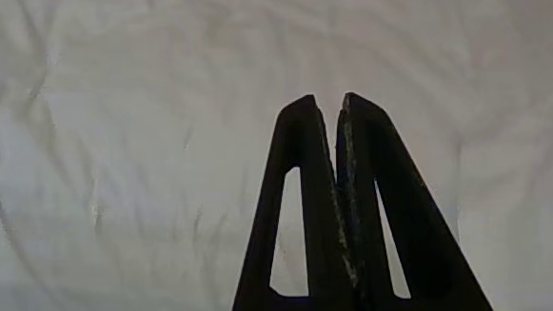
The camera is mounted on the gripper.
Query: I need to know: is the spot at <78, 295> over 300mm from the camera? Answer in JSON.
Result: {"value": true}
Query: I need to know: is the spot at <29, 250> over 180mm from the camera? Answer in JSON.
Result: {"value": true}
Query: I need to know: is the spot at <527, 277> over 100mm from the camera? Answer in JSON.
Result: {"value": true}
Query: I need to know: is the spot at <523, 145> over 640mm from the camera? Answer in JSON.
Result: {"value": false}
